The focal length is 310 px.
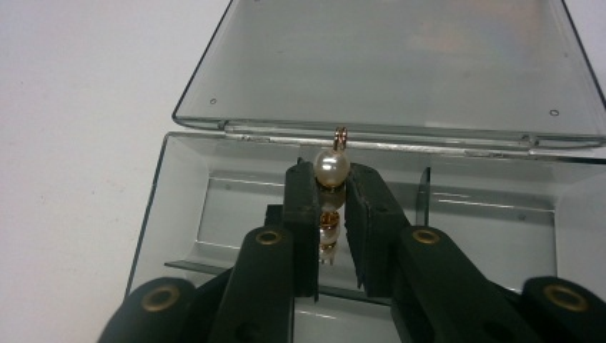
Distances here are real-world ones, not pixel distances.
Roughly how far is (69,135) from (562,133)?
28.0 cm

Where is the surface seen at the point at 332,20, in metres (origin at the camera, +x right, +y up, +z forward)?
(0.017, 0.087, 0.179)

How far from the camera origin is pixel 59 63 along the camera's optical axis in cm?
23.8

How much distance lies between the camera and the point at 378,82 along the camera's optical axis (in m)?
0.15

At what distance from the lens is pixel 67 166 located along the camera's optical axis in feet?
0.69

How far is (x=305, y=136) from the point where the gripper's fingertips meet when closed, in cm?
3.1

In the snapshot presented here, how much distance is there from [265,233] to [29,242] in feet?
0.70

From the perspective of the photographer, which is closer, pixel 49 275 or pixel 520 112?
pixel 520 112

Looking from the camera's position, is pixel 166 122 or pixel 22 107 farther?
pixel 22 107

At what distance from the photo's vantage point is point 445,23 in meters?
0.16

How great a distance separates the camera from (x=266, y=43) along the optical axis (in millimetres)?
176

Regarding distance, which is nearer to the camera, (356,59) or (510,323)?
(510,323)

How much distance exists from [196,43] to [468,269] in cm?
21.6

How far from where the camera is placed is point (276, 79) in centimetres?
15.8

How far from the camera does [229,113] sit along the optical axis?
0.15 m

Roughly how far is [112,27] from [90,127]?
3.26 inches

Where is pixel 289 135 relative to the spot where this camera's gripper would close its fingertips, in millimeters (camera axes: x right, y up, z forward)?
(-15, 22, 23)

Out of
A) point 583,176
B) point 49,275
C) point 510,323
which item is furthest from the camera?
point 49,275

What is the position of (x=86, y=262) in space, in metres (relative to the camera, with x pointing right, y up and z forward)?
(-0.132, -0.056, 0.188)

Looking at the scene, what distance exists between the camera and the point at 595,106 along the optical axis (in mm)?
119

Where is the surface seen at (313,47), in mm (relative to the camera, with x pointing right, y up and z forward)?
(6, 67, 169)

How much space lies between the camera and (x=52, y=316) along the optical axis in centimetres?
18.4

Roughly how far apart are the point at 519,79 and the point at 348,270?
116mm

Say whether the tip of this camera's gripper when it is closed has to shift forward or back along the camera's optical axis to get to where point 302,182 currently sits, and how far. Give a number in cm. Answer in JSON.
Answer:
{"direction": "back", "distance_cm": 1.9}

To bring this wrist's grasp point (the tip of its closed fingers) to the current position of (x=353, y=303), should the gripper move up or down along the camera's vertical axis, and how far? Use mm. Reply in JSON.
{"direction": "down", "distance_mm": 58}

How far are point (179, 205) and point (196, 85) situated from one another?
6.2cm

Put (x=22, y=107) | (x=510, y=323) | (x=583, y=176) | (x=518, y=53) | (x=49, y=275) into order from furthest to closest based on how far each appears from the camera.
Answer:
1. (x=22, y=107)
2. (x=49, y=275)
3. (x=518, y=53)
4. (x=583, y=176)
5. (x=510, y=323)
